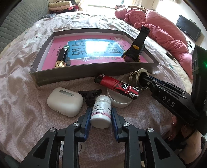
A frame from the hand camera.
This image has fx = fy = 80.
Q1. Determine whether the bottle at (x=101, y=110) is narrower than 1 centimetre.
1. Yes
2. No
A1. 2.

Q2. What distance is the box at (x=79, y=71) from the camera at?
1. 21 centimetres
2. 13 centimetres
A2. 2.

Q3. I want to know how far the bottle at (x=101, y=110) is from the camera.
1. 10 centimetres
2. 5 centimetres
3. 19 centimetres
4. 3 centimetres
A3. 1.

